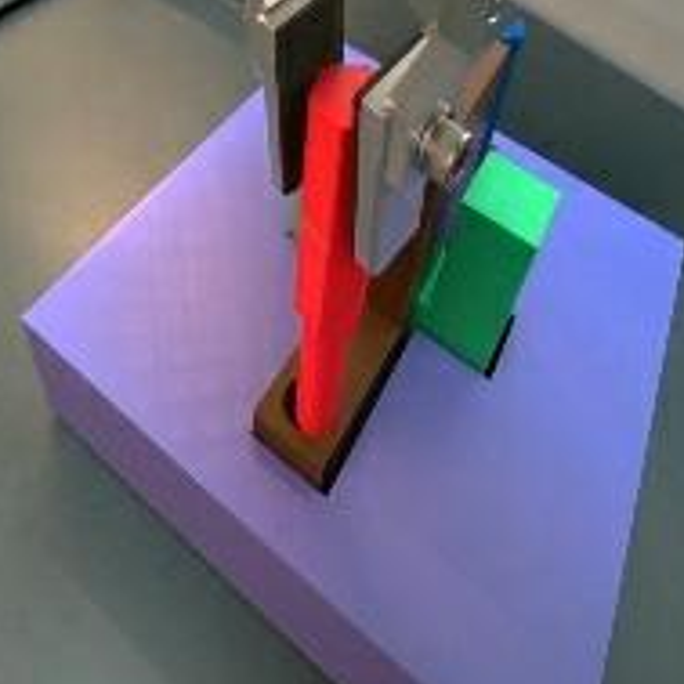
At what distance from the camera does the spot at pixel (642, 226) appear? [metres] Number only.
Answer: 0.307
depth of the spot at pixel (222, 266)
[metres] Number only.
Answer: 0.249
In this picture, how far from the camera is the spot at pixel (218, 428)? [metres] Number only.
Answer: 0.210
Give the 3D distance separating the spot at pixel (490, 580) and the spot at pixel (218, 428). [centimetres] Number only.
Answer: 10.4
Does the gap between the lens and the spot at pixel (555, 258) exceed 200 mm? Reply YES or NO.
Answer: YES
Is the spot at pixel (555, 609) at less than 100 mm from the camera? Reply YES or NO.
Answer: NO
